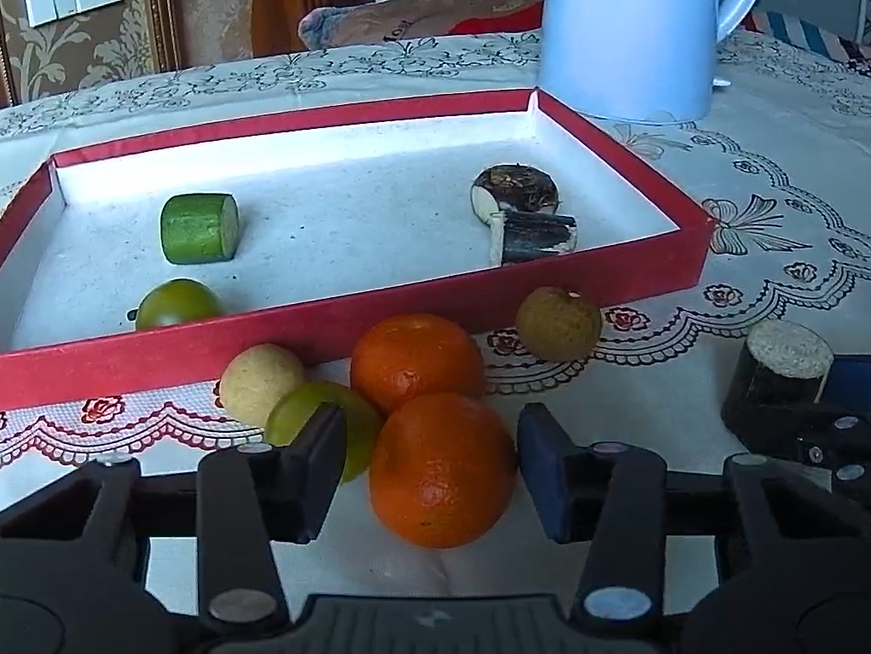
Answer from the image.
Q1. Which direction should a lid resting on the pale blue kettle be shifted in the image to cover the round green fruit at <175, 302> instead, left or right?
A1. left

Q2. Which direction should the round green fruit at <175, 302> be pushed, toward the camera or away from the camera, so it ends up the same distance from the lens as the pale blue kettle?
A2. away from the camera

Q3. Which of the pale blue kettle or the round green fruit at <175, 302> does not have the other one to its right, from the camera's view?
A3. the pale blue kettle

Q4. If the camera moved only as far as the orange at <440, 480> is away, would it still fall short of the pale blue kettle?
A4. yes

